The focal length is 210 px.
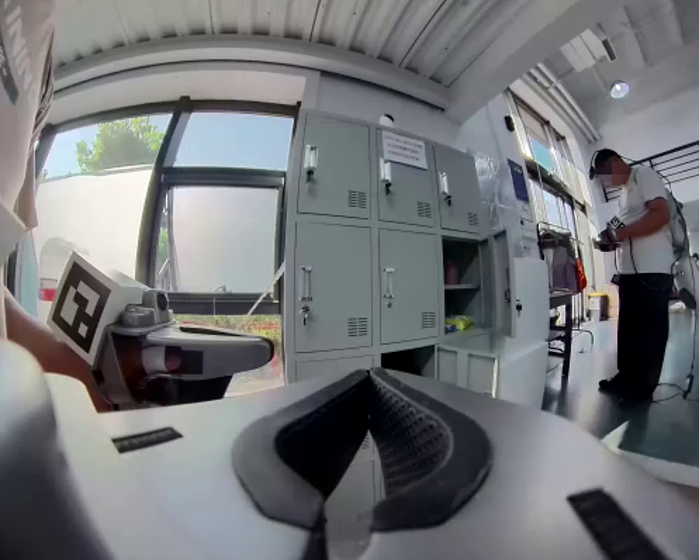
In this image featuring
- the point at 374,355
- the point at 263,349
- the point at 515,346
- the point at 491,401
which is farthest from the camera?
the point at 515,346

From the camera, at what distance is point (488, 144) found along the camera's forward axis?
160.8 centimetres

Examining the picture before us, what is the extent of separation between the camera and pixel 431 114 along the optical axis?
1.404m

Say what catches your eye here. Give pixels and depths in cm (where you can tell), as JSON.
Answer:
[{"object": "door", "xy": [528, 297], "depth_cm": 91.7}, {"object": "person", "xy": [643, 276]}, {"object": "grey locker bank", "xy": [370, 253], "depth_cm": 73.7}]

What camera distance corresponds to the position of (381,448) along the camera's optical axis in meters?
0.094

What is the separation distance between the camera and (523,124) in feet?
7.990

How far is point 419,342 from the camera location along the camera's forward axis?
783 mm

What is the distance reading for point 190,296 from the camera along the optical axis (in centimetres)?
118.5

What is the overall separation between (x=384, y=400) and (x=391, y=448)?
2.4 cm

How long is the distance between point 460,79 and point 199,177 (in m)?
2.209

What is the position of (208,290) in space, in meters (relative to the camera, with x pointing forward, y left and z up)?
(1.243, 0.890, -0.078)

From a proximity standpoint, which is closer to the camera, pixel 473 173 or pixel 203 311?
pixel 473 173

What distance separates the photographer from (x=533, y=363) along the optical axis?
2.953 ft

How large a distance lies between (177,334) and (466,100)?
216.6cm

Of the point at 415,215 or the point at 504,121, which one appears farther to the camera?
the point at 504,121

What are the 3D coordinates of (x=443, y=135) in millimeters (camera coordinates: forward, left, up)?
(1427, -764, 1190)

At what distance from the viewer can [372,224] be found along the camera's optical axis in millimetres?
743

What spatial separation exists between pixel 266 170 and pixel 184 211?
0.616m
